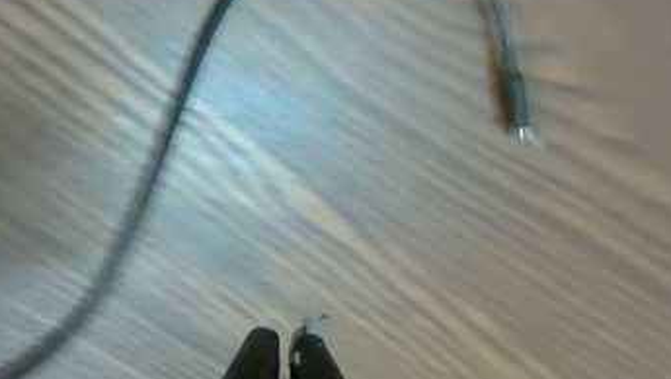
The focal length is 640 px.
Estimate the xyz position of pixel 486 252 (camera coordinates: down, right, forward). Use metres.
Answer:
(0.029, 0.070, 0.305)

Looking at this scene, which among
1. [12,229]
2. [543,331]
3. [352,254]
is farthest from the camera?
[543,331]

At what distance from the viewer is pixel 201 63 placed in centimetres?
23.1

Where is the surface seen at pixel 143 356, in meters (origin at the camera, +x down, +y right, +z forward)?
(0.064, -0.074, 0.246)

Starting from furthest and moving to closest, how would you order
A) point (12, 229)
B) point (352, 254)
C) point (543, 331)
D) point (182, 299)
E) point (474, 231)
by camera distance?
point (543, 331) → point (474, 231) → point (352, 254) → point (182, 299) → point (12, 229)

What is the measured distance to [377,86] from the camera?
0.264 m

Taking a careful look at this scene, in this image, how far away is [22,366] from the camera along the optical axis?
0.746 feet

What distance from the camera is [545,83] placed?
0.300 meters

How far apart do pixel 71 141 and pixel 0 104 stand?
0.026m

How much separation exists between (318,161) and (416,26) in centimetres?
7.1

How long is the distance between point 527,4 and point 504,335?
0.515 ft

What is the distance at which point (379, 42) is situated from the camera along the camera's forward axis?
260 millimetres

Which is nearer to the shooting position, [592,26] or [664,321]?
[592,26]

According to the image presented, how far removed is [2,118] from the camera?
0.680ft

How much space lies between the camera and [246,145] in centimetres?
24.5

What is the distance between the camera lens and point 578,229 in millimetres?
326

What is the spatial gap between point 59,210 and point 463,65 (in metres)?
0.176

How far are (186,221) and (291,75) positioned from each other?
7.0 centimetres

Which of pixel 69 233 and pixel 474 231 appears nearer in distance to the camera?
pixel 69 233

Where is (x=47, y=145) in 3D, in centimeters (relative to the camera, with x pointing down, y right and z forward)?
(-1.5, -10.1, 21.5)

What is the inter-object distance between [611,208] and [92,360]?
256 mm

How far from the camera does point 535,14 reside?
0.290m

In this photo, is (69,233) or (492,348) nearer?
(69,233)
